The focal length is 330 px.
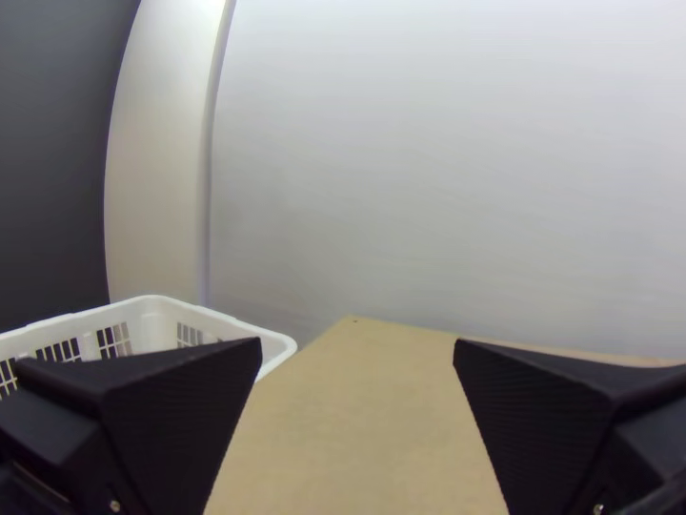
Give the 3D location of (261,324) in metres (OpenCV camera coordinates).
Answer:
(-0.196, 0.161, 0.763)

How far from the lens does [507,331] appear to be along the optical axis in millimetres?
549

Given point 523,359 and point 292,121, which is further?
point 292,121

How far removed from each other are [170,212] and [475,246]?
0.775m

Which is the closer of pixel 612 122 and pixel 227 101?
pixel 612 122

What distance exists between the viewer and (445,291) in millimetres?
589

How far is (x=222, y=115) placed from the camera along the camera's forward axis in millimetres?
727

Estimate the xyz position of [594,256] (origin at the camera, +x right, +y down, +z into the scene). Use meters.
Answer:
(0.456, -0.005, 0.472)

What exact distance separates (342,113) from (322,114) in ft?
0.145

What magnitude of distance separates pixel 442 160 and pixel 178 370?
0.578 meters

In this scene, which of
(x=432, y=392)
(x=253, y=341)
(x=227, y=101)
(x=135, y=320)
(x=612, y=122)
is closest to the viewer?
(x=253, y=341)

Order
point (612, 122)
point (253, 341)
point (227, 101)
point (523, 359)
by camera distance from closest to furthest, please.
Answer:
point (523, 359)
point (253, 341)
point (612, 122)
point (227, 101)

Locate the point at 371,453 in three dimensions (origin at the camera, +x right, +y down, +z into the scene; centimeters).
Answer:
(2.4, 17.4, 25.5)

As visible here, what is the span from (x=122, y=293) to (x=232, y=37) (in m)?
0.909

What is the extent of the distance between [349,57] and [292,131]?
0.651ft

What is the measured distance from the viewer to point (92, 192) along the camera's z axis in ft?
2.991

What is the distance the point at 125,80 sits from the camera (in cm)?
85.7

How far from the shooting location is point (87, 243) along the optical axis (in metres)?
0.920

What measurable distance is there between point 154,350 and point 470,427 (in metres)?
0.635

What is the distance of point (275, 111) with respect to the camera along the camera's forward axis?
671mm

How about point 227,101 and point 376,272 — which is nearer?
point 376,272

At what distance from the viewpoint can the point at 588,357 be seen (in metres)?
0.425

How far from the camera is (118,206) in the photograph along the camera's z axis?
3.048ft
